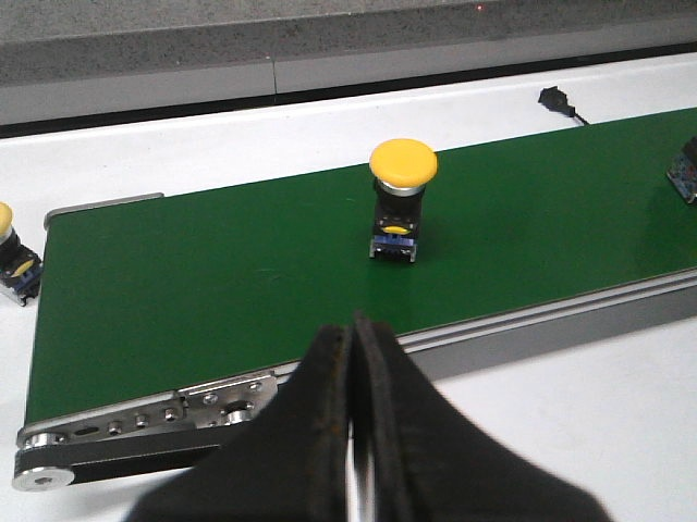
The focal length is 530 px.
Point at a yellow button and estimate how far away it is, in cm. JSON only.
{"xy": [405, 163], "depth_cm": 28.8}
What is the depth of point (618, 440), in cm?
34.0
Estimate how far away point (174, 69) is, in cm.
50.9
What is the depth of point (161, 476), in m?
0.321
